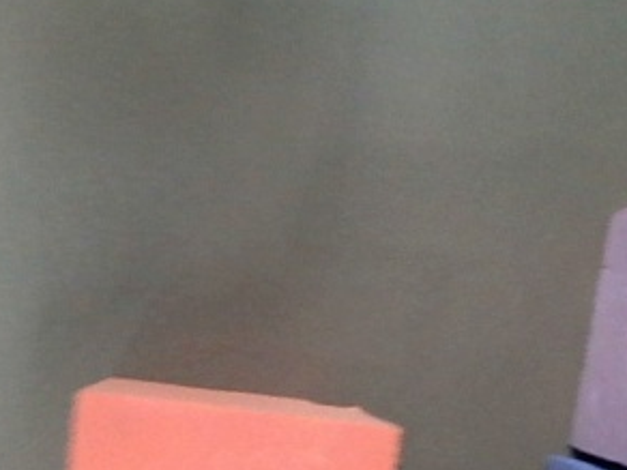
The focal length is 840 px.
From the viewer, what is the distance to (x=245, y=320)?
0.216 m

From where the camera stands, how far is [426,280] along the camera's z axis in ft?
0.729

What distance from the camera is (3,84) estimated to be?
215 mm

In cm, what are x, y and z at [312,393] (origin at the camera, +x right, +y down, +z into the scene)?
(0.0, 4.1, 21.5)

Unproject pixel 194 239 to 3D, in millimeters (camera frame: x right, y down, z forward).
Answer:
(-31, 1, 216)

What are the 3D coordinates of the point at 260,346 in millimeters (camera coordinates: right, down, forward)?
(-14, 29, 215)

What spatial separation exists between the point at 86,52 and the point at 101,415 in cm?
11.7

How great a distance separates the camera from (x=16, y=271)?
0.690 feet

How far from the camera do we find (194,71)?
0.728 feet

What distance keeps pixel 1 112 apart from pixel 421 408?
0.442ft

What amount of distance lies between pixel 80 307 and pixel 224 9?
0.089m

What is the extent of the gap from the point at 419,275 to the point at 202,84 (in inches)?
3.03

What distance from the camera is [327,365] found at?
21.6 cm

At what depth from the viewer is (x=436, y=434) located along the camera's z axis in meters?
0.218

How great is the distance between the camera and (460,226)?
8.86 inches

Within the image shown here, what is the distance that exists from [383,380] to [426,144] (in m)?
0.064

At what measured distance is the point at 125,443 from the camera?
0.136m

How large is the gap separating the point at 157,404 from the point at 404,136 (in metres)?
0.117
